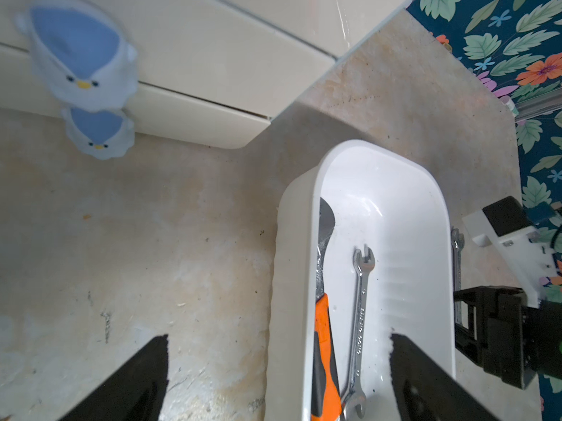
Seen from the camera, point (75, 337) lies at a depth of 13 centimeters.
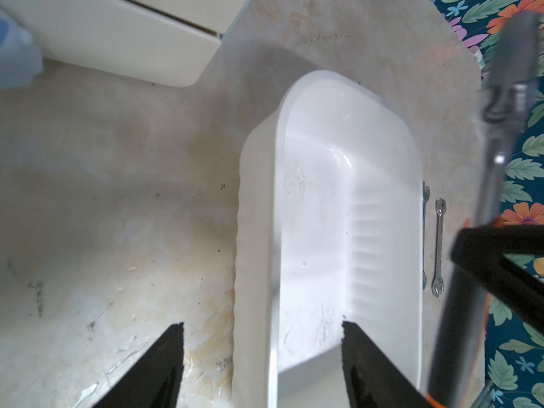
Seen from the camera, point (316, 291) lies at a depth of 21 centimeters.
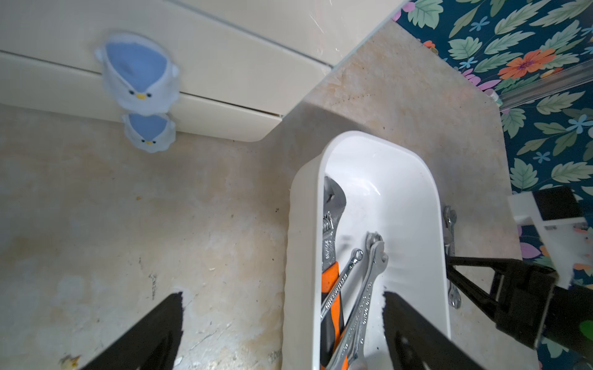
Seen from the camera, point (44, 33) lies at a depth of 8 centimeters.
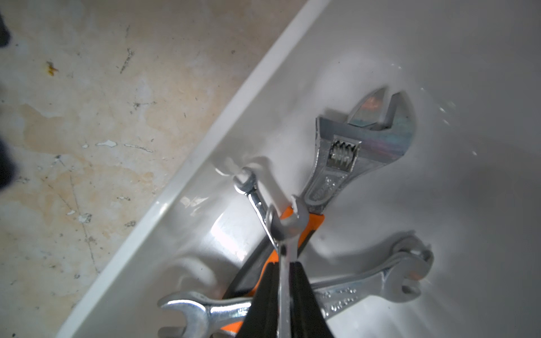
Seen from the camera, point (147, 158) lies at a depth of 13 centimeters.
